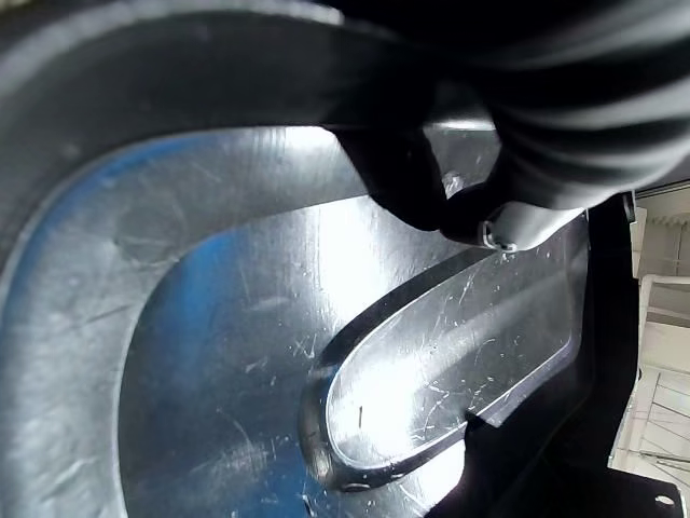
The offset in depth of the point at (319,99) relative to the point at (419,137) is -38 millimeters.
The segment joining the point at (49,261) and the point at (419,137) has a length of 126 millimeters.
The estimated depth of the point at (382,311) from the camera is 133 millimeters.
